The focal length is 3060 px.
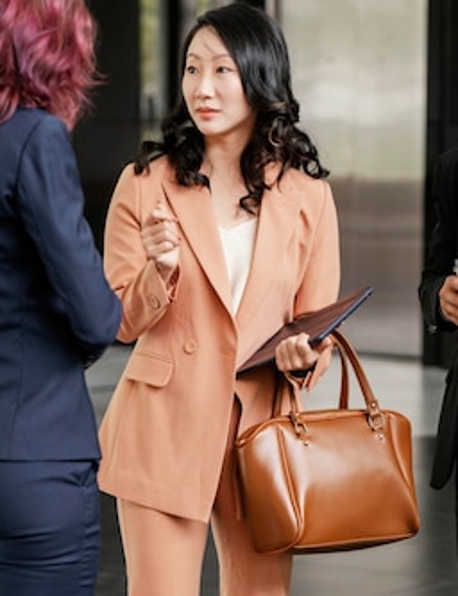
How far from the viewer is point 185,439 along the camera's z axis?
6212mm

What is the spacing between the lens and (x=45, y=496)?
4.95m

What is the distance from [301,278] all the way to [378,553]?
18.0ft

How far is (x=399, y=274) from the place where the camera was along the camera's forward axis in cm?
2009

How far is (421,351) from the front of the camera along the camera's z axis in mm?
19940

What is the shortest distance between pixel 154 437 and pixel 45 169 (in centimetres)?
148

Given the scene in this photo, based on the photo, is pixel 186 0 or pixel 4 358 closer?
pixel 4 358

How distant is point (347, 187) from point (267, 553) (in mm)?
14192

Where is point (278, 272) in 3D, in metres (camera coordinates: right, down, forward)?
(0.10, -0.05, 6.30)

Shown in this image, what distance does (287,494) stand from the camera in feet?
20.2

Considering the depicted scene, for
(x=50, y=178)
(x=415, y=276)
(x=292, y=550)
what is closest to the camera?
(x=50, y=178)

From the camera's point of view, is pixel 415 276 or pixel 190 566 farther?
pixel 415 276

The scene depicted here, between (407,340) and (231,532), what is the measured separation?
13.8 m

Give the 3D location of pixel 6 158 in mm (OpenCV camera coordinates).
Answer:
(-350, -219, 4840)

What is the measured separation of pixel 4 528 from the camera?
4.95 m

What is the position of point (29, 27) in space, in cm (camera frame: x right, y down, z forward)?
(-31, -42, 484)

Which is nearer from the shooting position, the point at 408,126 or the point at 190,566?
the point at 190,566

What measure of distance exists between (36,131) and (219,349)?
1.44 meters

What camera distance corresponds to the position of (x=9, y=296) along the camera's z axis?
4931 mm

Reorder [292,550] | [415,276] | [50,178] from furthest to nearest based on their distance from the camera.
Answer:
[415,276]
[292,550]
[50,178]

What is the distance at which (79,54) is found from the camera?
492 centimetres

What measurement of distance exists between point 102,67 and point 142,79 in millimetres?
298

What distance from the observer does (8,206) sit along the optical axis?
15.9 feet
